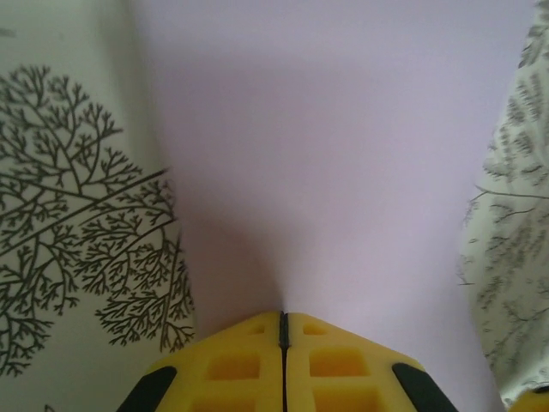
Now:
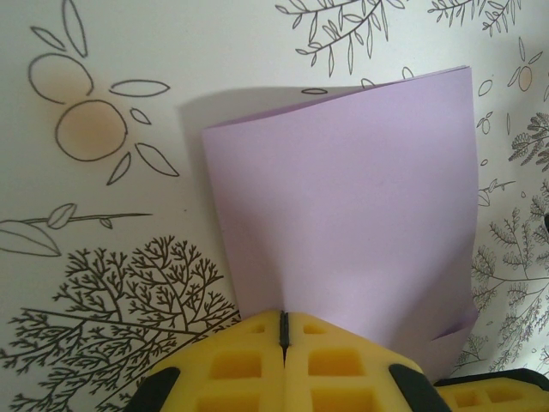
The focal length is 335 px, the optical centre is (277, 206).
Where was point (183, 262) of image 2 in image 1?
[65, 103]
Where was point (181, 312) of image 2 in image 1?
[70, 169]
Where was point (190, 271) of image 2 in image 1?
[76, 117]
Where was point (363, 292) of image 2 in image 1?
[309, 176]
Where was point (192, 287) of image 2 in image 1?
[82, 138]
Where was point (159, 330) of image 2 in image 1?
[42, 188]
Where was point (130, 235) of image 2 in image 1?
out of view
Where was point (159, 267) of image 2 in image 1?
[34, 105]
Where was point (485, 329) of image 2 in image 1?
[469, 247]
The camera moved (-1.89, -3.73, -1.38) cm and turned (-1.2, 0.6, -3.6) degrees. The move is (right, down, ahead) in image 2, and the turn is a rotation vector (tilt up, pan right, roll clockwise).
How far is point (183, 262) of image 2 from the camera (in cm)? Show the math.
Same point in image 1: (65, 103)
Lens distortion: small
Corrected for the turn = (65, 103) rotated by (1.2, -0.6, 3.6) degrees = (66, 81)
Parallax in y = 81 - 262 = -181 px
Pixels from centre = 81 - 206 = -125 px
Depth = (focal length * move down - pixels from centre * move ahead) / parallax = (335 * (-3.73) - (-125) * (-1.38)) / (-181) = (-1249.55 - 172.5) / (-181) = -1422.05 / (-181) = 7.9 cm
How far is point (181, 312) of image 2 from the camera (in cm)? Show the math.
Same point in image 1: (70, 169)
Lens distortion: small
Corrected for the turn = (70, 169) rotated by (1.2, -0.6, 3.6) degrees = (67, 148)
Parallax in y = 148 - 312 = -164 px
Pixels from centre = 148 - 206 = -58 px
Depth = (focal length * move down - pixels from centre * move ahead) / parallax = (335 * (-3.73) - (-58) * (-1.38)) / (-164) = (-1249.55 - 80.04) / (-164) = -1329.59 / (-164) = 8.1 cm
